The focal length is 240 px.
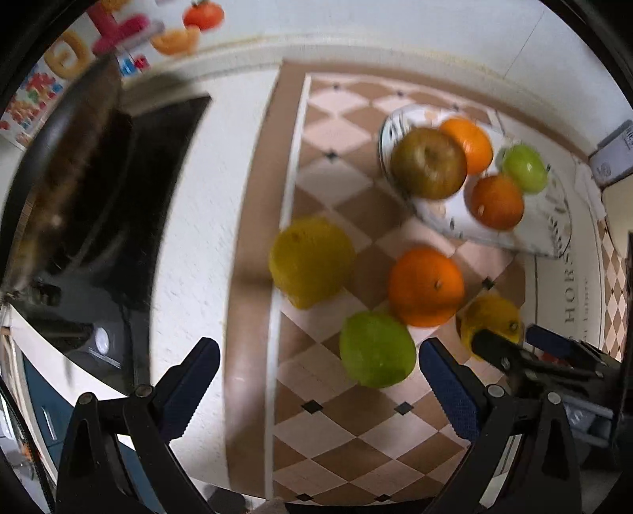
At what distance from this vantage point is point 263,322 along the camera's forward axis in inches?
7.99

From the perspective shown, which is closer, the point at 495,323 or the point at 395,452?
the point at 495,323

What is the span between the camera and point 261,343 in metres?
0.200

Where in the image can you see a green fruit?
(525, 168)

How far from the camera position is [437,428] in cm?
18.0

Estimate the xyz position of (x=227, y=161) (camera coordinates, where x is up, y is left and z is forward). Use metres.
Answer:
(0.115, 0.098, 0.231)

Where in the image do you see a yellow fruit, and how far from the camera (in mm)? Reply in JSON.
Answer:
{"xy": [311, 261], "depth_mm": 153}

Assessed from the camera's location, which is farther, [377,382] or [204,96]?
[204,96]

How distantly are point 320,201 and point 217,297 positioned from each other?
13.0 cm

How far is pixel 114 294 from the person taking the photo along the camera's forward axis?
207mm

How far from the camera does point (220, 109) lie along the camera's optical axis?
0.807 feet

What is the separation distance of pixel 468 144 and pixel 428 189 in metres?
0.075

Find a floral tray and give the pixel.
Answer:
(550, 221)

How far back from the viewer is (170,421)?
2.26 inches

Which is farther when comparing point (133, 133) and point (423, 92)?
point (423, 92)

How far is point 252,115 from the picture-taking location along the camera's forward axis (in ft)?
0.790

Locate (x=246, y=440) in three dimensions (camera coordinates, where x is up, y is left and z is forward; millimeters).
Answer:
(-167, 70, 185)

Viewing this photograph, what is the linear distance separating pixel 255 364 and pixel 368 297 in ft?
0.379

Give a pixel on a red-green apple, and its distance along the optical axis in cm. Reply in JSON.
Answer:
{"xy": [429, 163], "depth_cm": 15.3}

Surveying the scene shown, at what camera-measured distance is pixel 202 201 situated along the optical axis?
224 millimetres

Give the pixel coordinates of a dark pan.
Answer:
(75, 178)

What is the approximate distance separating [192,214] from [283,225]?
0.101 metres
